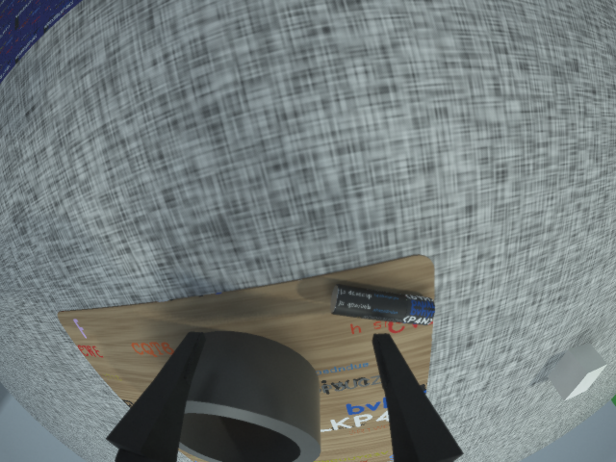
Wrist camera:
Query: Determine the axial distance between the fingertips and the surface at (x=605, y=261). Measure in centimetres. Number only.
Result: 1.9
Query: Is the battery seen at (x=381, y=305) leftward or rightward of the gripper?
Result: right
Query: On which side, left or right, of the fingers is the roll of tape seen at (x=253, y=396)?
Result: left
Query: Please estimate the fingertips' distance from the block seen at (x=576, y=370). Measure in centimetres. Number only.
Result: 28.0
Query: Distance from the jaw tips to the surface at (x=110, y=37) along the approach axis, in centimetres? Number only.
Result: 3.1
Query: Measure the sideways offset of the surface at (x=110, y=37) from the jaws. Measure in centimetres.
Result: 8.3 left
